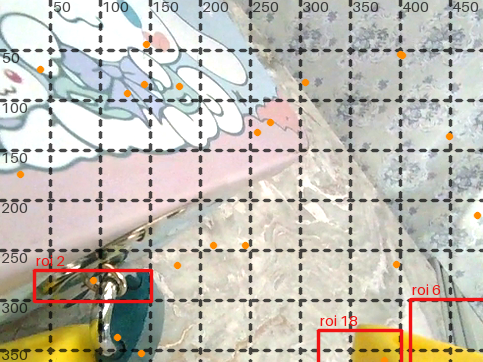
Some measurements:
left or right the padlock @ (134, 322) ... Left.
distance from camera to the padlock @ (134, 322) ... 0.087 m.
